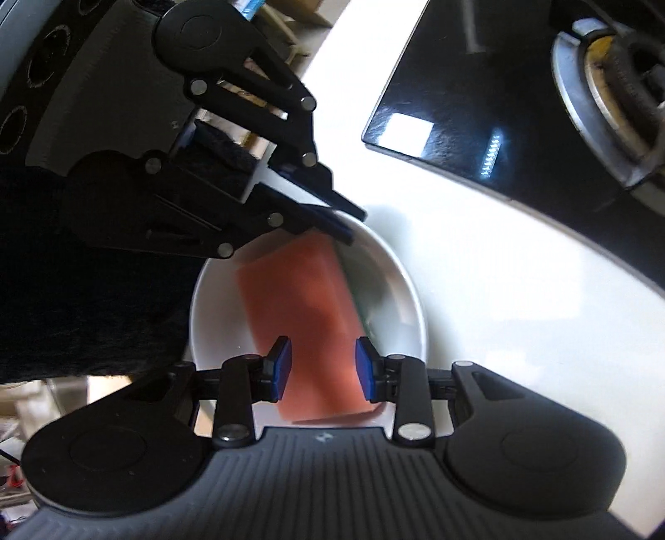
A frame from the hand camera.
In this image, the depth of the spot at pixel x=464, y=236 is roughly 23.6 cm.
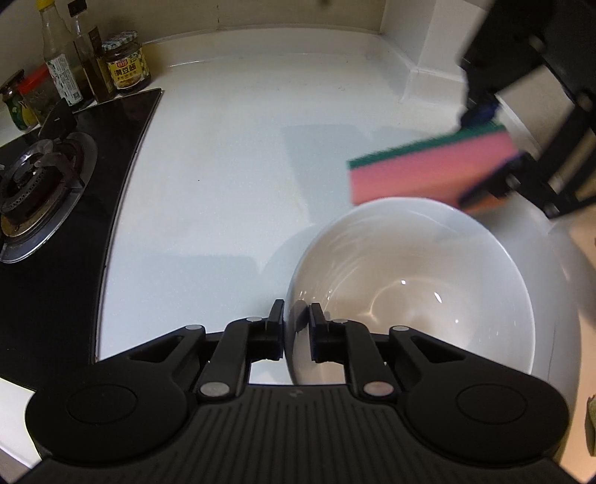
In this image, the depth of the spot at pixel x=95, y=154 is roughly 26.3 cm.
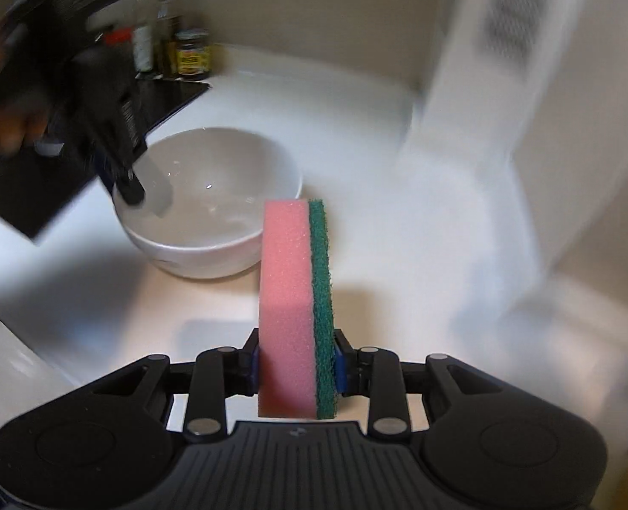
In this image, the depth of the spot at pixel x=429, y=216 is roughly 44.9 cm.
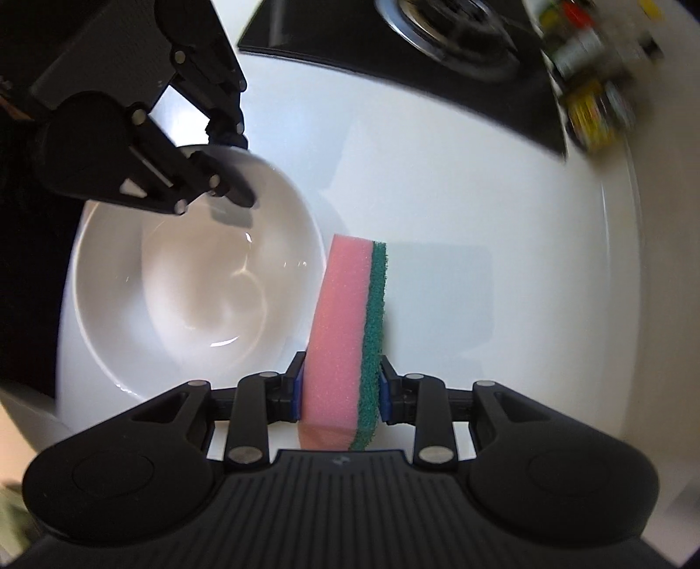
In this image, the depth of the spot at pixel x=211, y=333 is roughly 21.7 cm.
